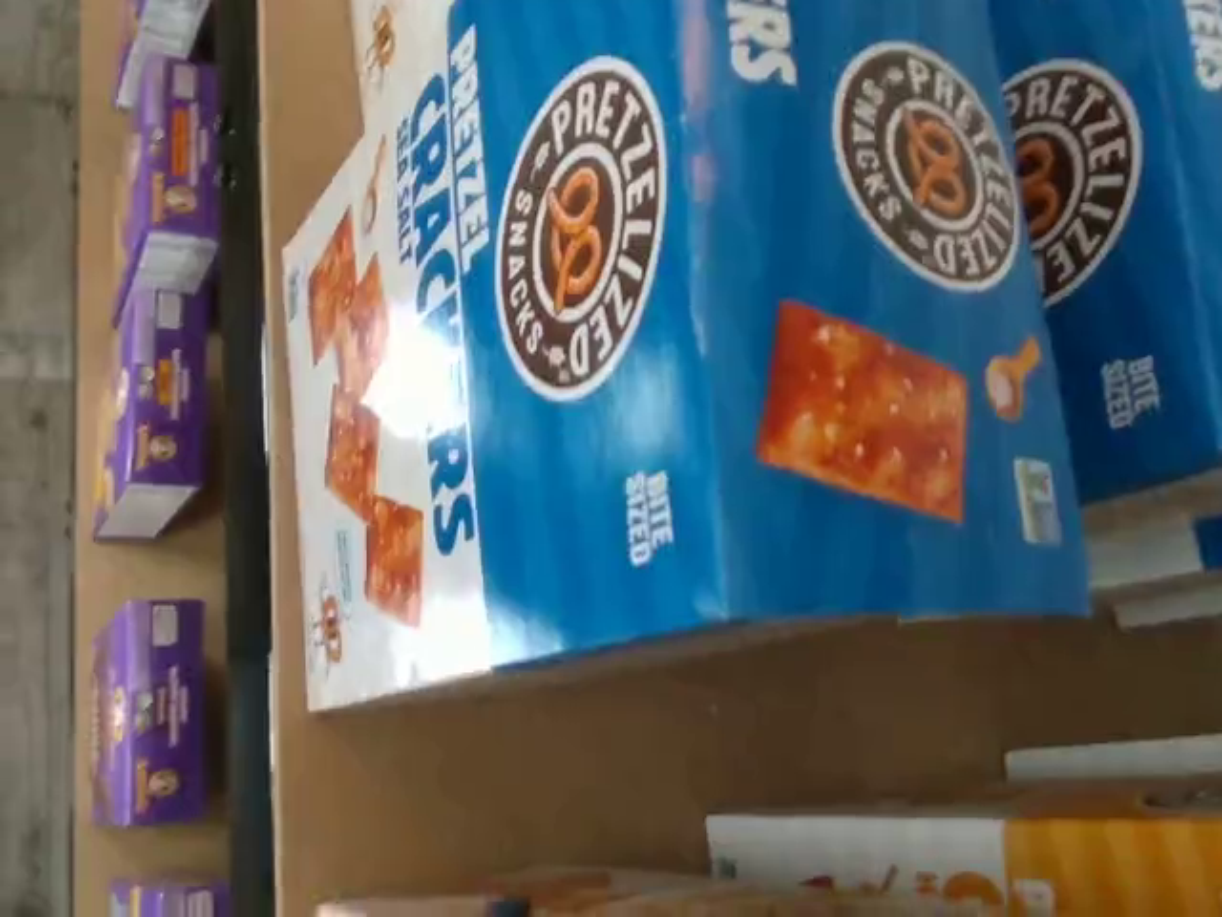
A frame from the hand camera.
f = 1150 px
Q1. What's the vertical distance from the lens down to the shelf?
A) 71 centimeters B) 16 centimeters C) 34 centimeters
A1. C

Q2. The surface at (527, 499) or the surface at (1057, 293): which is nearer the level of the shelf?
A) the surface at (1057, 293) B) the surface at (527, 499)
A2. B

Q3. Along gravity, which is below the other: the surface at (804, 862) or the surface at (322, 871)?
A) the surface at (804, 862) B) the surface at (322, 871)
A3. B

